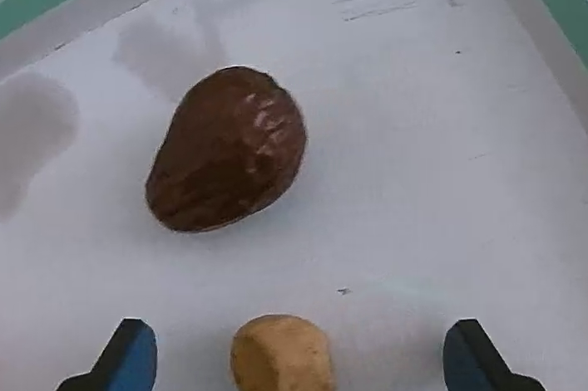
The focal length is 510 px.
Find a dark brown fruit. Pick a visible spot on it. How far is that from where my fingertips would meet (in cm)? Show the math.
Where the fingertips would meet: pixel (300, 337), depth ≈ 12.9 cm
Dark brown fruit: pixel (231, 152), depth ≈ 11.6 cm
Ahead = object depth - fingertip depth = 11.6 - 12.9 = -1.3 cm
Right of the fingertips ≈ -1.6 cm
Down from the fingertips ≈ -4.7 cm
Total distance = sqrt(ahead^2 + right^2 + down^2) = sqrt((-1.3)^2 + (-1.6)^2 + (-4.7)^2) = 5.1 cm
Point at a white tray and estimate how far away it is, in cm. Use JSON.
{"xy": [471, 178], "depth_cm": 13.5}
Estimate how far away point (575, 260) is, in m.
0.13
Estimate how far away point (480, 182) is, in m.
0.14
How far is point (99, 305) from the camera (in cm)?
14.1
